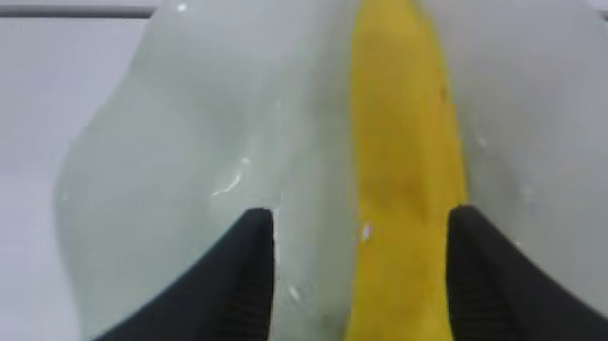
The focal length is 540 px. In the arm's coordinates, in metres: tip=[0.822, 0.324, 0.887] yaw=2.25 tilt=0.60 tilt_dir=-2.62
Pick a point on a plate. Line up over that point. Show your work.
Plate: pixel (177, 189)
Where the gripper would land: (330, 236)
Error right in the image ≈ -0.062 m
Error up in the image ≈ 0.018 m
Image right, in the arm's axes = (cos(yaw), sin(yaw)) = (cos(2.25), sin(2.25)) = (-0.628, 0.778)
Image up, in the arm's axes = (-sin(yaw), cos(yaw)) = (-0.778, -0.628)
Move = error right * image right + error up * image up = -0.062 * (-0.628, 0.778) + 0.018 * (-0.778, -0.628) = (0.025, -0.060) m
New position = tip + move = (0.822, 0.324) + (0.025, -0.060) = (0.847, 0.264) m
Length of the move = sqrt(0.025^2 + (-0.060)^2) = 0.065 m
Lined up before moving (within 0.02 m)? 0.065 >= 0.02, so no
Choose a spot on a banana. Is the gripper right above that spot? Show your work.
Banana: pixel (405, 189)
Where the gripper would land: (330, 236)
Error right in the image ≈ 0.023 m
Error up in the image ≈ 0.017 m
Image right, in the arm's axes = (cos(yaw), sin(yaw)) = (cos(2.25), sin(2.25)) = (-0.628, 0.778)
Image up, in the arm's axes = (-sin(yaw), cos(yaw)) = (-0.778, -0.628)
Move = error right * image right + error up * image up = 0.023 * (-0.628, 0.778) + 0.017 * (-0.778, -0.628) = (-0.028, 0.007) m
New position = tip + move = (0.822, 0.324) + (-0.028, 0.007) = (0.794, 0.331) m
Length of the move = sqrt((-0.028)^2 + 0.007^2) = 0.029 m
Lined up (within 0.02 m)? 0.029 >= 0.02, so no
